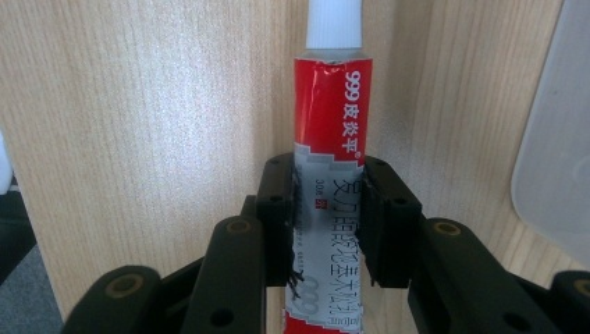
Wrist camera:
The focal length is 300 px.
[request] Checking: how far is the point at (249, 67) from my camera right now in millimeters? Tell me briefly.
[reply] Somewhere near 95 millimetres.
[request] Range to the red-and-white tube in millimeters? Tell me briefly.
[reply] About 79 millimetres from the camera.
